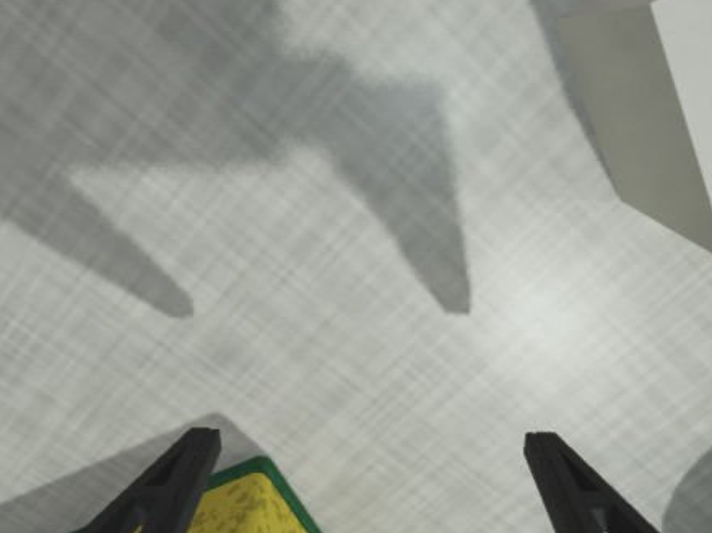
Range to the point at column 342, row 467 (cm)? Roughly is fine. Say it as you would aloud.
sixteen centimetres

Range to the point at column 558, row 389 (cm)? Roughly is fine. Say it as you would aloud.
fifteen centimetres

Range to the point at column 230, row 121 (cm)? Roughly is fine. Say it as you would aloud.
thirteen centimetres

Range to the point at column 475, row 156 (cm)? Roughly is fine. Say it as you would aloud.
thirteen centimetres

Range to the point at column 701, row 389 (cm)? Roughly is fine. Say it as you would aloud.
fifteen centimetres

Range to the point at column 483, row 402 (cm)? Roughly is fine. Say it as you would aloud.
fifteen centimetres

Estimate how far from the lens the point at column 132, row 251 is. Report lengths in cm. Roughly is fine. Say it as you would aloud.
fourteen centimetres

